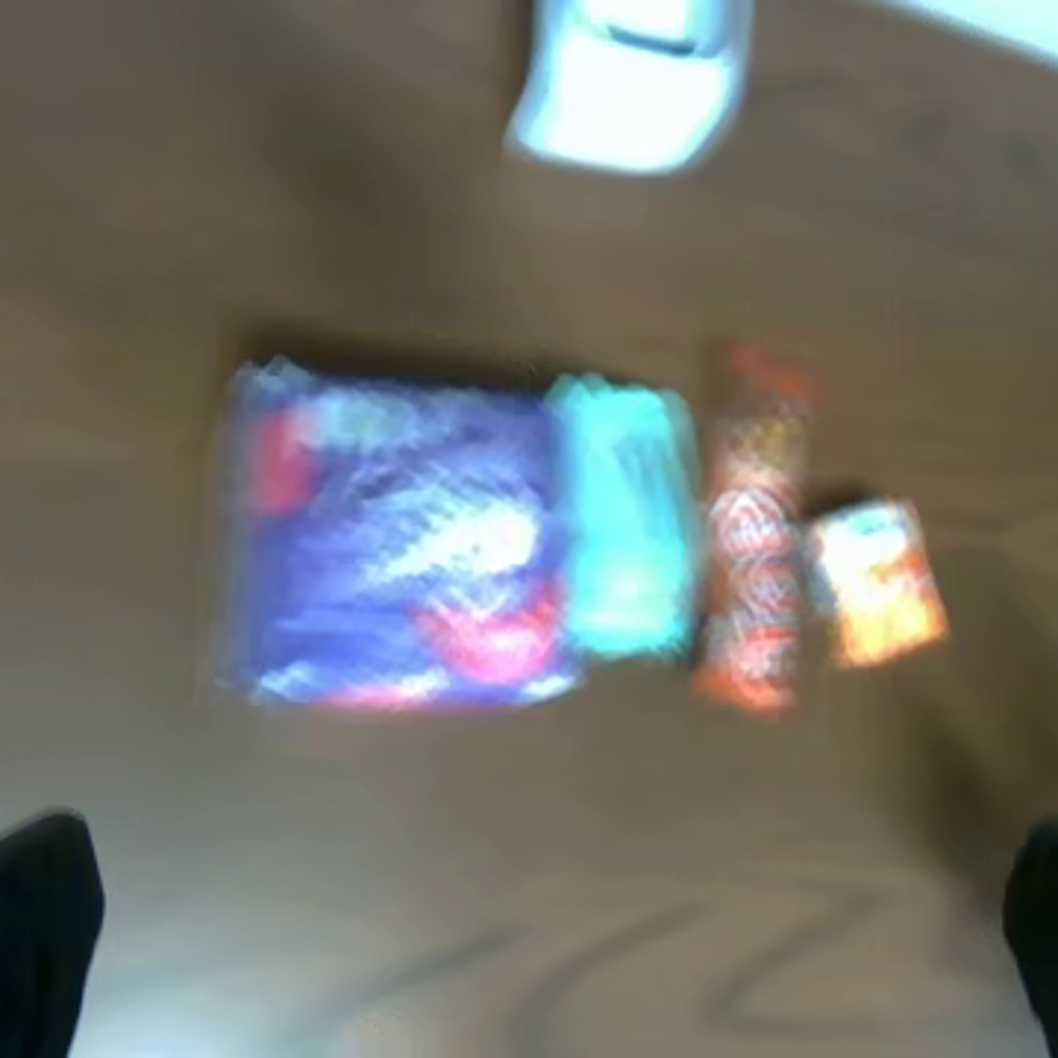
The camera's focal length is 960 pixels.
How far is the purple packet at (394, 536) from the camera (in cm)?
37.2
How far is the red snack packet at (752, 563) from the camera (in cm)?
50.7
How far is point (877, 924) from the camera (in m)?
0.485
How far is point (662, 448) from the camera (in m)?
0.443
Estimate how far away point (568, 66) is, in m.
0.418
